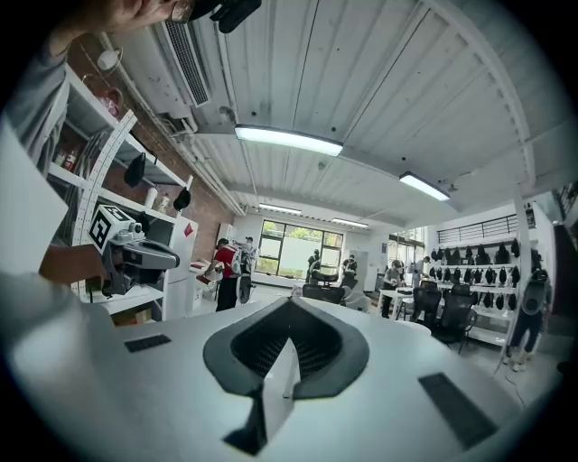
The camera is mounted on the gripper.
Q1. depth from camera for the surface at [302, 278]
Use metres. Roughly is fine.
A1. 4.51

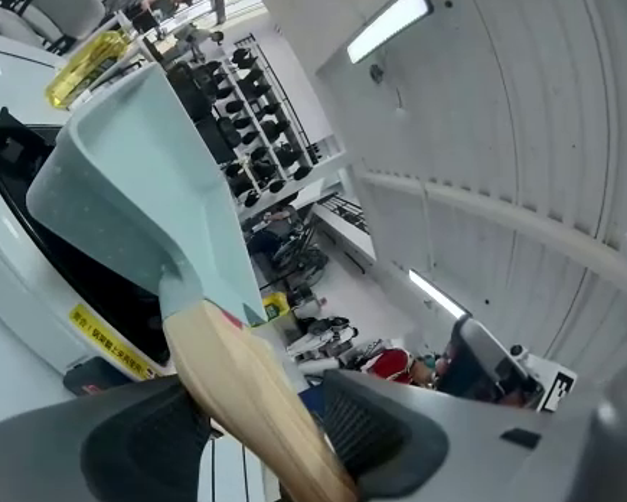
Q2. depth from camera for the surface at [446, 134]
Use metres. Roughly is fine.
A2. 2.04

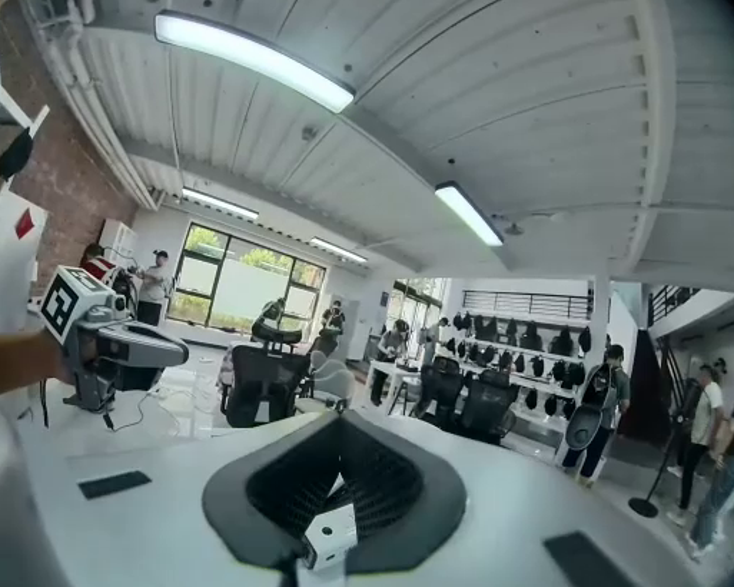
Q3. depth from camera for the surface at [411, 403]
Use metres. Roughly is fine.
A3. 3.12

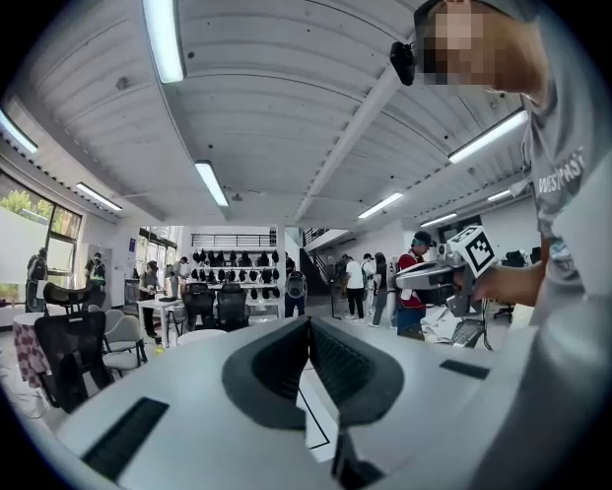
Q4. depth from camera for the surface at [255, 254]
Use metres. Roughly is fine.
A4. 3.52

